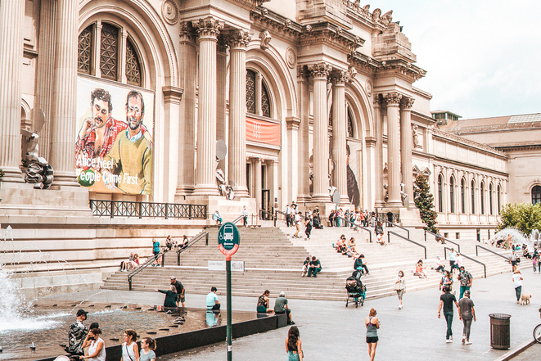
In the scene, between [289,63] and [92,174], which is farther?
[289,63]

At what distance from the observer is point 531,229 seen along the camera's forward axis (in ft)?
231

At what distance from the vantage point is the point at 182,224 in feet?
97.1

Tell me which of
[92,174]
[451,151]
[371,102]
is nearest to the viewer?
[92,174]

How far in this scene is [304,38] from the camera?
42.5 metres

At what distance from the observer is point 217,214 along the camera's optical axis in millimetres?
30587

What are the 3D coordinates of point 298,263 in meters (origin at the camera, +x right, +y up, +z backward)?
(1.23, -3.66, -25.32)

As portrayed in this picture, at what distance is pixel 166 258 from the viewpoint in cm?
2726

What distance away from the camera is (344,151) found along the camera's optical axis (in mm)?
44288

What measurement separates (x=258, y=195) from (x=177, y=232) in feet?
39.1

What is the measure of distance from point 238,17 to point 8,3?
14.6 m

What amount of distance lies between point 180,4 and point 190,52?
9.00 ft

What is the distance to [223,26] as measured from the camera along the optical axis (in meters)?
33.2

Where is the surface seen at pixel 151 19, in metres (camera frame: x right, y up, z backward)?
(-6.52, 8.79, -31.44)

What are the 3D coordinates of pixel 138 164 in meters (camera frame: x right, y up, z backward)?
(-7.05, 0.83, -30.67)

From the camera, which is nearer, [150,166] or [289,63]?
[150,166]

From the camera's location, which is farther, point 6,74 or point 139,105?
point 139,105

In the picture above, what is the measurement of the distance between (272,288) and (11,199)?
1061 cm

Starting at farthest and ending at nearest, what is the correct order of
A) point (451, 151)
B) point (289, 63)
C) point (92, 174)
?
point (451, 151) > point (289, 63) > point (92, 174)

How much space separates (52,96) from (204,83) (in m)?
9.38

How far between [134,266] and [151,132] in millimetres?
8610

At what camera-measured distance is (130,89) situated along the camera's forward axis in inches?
1204

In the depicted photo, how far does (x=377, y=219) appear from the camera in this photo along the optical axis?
44152 millimetres
